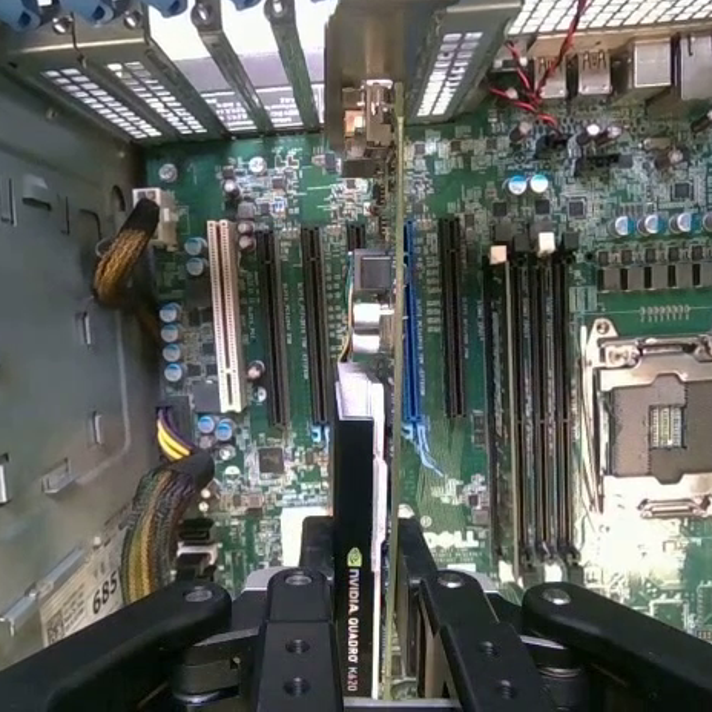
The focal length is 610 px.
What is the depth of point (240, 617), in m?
0.11
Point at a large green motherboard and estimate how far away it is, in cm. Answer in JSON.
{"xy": [565, 281], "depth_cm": 26.4}
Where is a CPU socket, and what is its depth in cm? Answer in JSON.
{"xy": [666, 408], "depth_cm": 27.3}
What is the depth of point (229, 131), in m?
0.26
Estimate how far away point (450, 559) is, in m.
0.29
